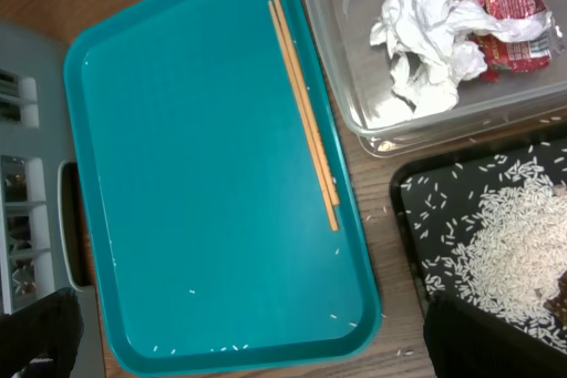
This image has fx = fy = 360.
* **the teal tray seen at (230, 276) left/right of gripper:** Left.
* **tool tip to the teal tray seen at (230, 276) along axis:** 22 cm.
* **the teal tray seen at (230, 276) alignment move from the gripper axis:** 2 cm to the left; 18 cm down.
